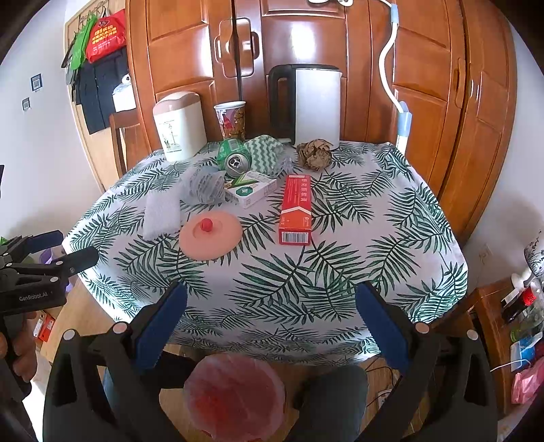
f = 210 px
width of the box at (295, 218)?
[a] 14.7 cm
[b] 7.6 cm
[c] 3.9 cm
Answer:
c
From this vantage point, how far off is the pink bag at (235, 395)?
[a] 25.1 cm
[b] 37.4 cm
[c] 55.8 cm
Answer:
c
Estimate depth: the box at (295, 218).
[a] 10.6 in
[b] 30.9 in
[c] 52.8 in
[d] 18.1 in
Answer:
a
